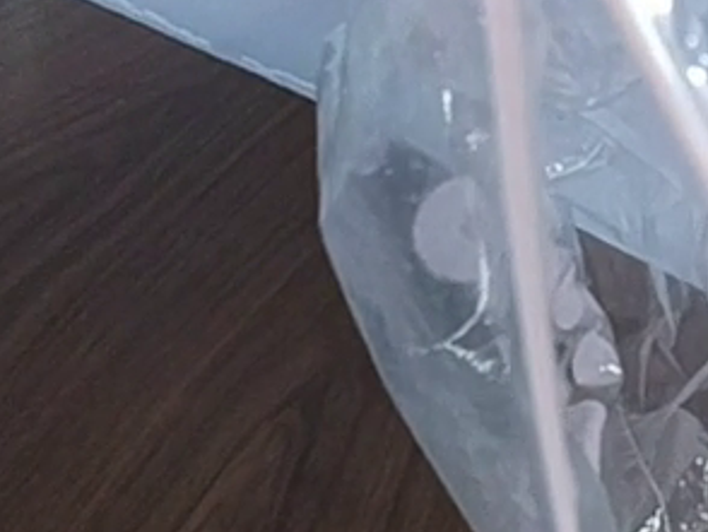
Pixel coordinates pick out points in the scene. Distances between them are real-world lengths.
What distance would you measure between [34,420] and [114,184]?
0.543ft

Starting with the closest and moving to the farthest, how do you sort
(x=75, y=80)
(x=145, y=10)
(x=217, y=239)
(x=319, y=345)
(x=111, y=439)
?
1. (x=111, y=439)
2. (x=319, y=345)
3. (x=217, y=239)
4. (x=75, y=80)
5. (x=145, y=10)

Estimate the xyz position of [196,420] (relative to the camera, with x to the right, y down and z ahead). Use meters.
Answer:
(-0.067, 0.063, 0.331)

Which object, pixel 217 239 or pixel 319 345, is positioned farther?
pixel 217 239

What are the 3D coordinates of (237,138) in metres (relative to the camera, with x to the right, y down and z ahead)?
(-0.074, -0.079, 0.502)

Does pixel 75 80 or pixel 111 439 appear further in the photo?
pixel 75 80

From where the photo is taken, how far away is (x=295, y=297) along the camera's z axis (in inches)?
15.95

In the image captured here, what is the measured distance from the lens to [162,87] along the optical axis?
1.725 feet

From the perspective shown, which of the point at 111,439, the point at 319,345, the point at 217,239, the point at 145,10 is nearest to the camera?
the point at 111,439

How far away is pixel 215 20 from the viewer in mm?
636

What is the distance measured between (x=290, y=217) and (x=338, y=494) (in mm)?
181

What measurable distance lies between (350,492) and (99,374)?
0.385 ft

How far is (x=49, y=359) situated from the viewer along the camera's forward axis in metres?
0.334

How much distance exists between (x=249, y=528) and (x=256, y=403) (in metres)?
0.063

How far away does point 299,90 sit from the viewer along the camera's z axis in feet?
1.872

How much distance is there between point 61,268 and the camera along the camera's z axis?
14.84 inches

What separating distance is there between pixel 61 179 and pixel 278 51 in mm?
258

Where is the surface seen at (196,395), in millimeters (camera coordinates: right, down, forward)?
(-68, 54, 341)

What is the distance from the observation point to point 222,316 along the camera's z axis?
1.252ft

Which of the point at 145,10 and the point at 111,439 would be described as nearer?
the point at 111,439

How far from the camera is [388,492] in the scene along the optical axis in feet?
1.072

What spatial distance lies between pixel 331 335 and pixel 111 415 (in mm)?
116

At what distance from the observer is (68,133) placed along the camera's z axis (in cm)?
46.1
